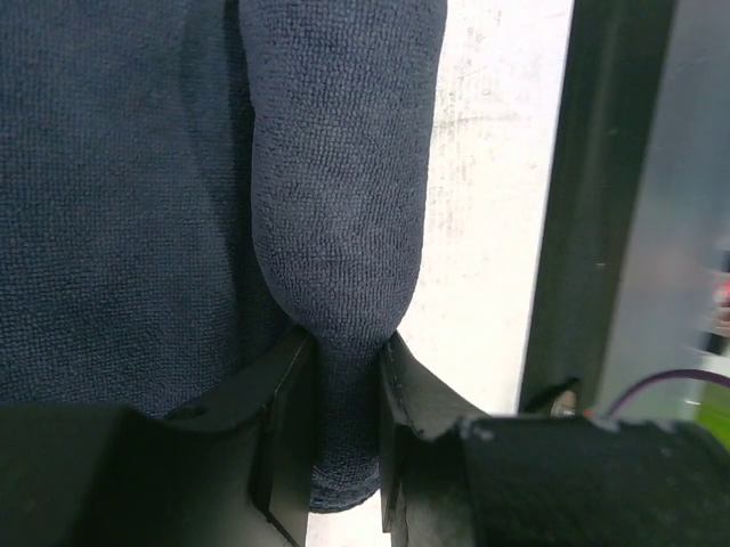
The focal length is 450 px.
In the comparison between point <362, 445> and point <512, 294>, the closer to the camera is point <362, 445>.
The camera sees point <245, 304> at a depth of 138 millimeters.
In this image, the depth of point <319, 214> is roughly 111 millimeters.
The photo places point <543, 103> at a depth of 226 millimeters.
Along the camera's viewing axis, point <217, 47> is 118 millimeters out.
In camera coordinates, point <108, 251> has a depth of 111 millimeters.
